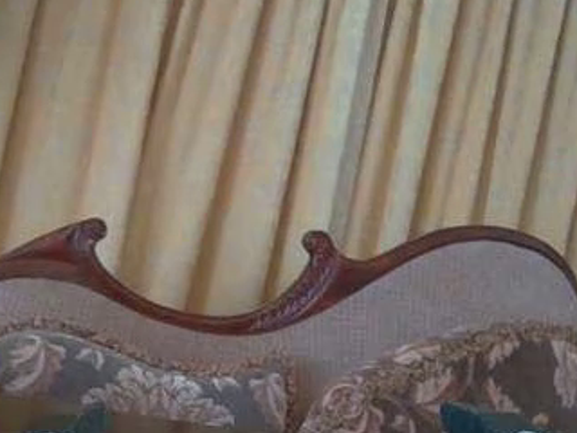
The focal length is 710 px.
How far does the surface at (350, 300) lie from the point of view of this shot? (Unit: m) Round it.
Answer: approx. 1.8 meters
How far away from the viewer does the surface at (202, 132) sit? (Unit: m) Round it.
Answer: approx. 2.3 meters
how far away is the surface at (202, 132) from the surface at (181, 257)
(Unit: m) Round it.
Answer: approx. 0.4 meters
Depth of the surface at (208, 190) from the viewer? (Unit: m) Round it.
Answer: approx. 2.3 meters
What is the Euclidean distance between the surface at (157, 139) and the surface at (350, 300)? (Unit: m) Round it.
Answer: approx. 0.8 meters
